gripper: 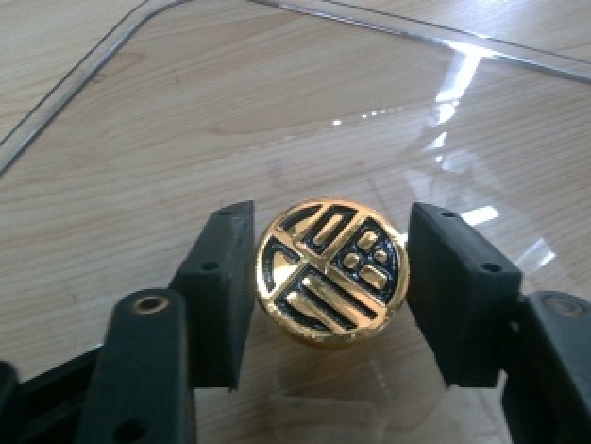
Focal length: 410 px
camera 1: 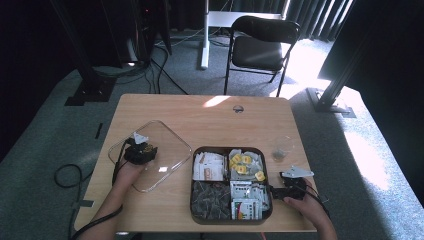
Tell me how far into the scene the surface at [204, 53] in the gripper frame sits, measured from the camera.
6.6 in
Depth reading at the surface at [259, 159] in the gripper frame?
5.5 in
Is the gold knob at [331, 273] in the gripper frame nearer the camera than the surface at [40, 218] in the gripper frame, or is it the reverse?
the gold knob at [331, 273] in the gripper frame
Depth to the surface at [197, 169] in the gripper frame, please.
5.5 in
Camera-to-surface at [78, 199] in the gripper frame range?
5.3 in
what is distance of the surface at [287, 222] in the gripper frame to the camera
3.5 in
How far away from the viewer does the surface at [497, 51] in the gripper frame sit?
6.4 in
